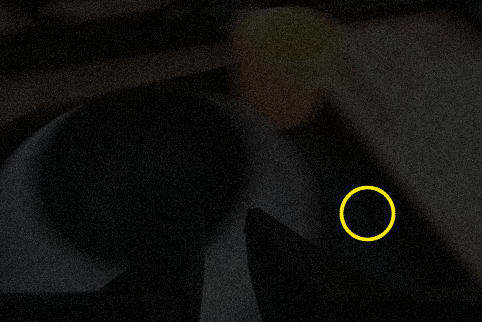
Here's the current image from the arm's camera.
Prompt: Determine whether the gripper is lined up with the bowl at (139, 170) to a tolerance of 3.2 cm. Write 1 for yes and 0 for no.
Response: 0

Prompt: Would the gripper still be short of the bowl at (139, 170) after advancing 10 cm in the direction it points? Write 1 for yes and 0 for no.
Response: 1

